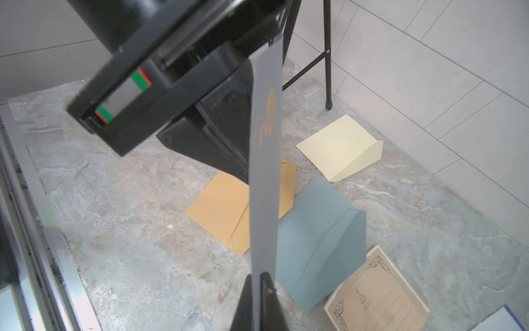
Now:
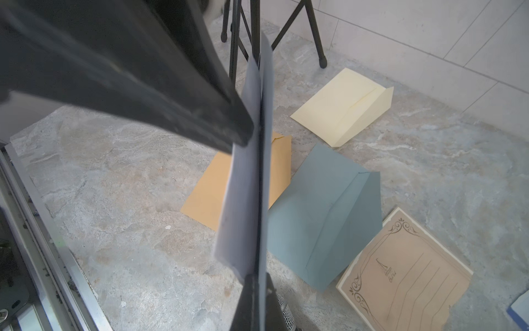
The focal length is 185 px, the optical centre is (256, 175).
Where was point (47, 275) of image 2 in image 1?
[29, 254]
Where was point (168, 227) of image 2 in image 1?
[170, 227]
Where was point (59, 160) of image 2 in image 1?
[61, 135]
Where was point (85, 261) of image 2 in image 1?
[77, 246]
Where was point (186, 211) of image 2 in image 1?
[190, 214]
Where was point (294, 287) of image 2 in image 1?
[283, 303]
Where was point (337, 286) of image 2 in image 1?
[324, 307]
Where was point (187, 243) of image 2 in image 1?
[187, 246]
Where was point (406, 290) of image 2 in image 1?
[377, 320]
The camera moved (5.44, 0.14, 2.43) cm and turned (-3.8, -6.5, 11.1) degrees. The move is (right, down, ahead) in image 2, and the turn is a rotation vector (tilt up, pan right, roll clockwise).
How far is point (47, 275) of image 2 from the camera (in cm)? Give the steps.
In image 1: (29, 254)
Lens distortion: small, but non-square pixels can throw off triangulation
Depth ≈ 28.8 cm
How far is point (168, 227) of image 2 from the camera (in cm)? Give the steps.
In image 1: (170, 227)
Lens distortion: small
Without the rotation = (170, 227) rotated by (3.8, 6.5, -11.1) degrees = (205, 225)
Shift in x = 205 − 168 = 37 px
Pixels from centre = 205 − 256 = -51 px
Depth = (focal length × move right − pixels from centre × move ahead) ÷ shift = (185 × 5.44 − (-51) × 2.43) ÷ 37 = (1006.4 − (-123.93)) ÷ 37 = 1130.33 ÷ 37 = 30.5 cm
